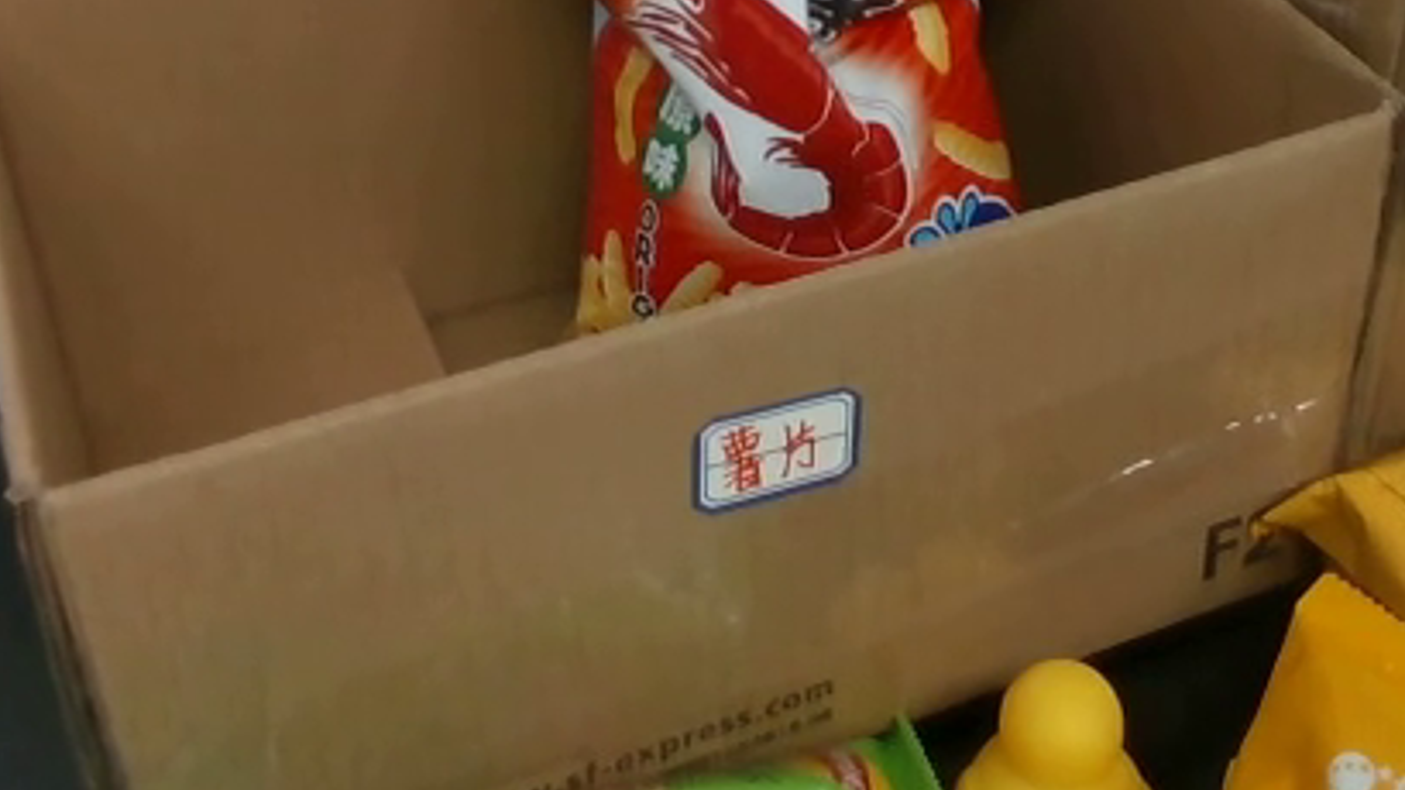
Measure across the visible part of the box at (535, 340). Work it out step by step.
Real span ~ 31.1 cm
Edges: (4, 441), (1381, 181)
Span in pixels = sqrt((1381 - 4)**2 + (441 - 181)**2) = 1401 px
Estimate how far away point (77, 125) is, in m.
0.556
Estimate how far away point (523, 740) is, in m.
0.437
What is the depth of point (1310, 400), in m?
0.540
